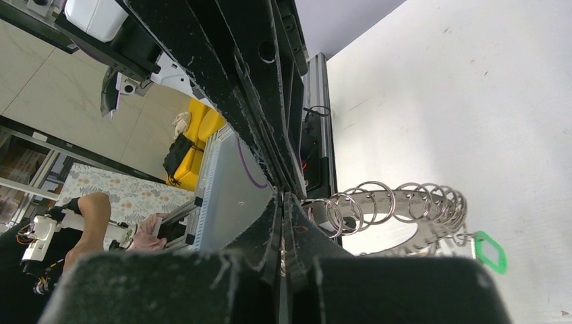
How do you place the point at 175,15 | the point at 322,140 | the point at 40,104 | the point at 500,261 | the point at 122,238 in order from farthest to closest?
the point at 40,104 → the point at 122,238 → the point at 322,140 → the point at 500,261 → the point at 175,15

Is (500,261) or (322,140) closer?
(500,261)

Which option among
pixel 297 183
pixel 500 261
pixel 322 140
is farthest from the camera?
pixel 322 140

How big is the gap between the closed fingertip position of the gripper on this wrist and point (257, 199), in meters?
0.562

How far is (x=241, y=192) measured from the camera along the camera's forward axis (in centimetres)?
77.3

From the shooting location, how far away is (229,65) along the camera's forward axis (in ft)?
0.428

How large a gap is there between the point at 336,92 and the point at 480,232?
414 millimetres

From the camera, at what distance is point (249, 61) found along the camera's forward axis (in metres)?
0.128

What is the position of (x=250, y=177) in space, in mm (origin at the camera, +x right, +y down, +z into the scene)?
(-94, 33, 769)

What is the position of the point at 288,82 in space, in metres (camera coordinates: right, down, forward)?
(0.001, -0.046, 0.163)

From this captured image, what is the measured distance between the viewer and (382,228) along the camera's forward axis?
423 mm

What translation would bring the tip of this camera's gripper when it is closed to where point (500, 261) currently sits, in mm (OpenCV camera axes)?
(228, 85, 156)

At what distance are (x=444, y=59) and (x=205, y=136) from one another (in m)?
2.156

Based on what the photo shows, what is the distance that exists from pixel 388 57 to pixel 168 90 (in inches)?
111.40

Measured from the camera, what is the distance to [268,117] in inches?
5.50

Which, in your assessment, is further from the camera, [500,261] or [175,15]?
[500,261]

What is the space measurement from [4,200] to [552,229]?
2.926 m

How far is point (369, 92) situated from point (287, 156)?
0.479 m

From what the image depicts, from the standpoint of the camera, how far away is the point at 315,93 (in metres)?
0.703

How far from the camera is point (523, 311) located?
10.86 inches

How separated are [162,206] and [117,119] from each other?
2.896ft

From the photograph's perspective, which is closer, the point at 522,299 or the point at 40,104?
the point at 522,299

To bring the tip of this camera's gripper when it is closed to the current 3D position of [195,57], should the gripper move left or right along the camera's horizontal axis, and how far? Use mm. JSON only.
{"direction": "left", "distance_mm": 38}

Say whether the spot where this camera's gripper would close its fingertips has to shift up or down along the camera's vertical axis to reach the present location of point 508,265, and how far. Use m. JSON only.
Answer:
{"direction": "down", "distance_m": 0.087}

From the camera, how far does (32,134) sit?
2123mm

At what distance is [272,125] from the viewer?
0.464 ft

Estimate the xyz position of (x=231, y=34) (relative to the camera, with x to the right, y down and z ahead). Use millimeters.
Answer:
(-24, -55, 124)
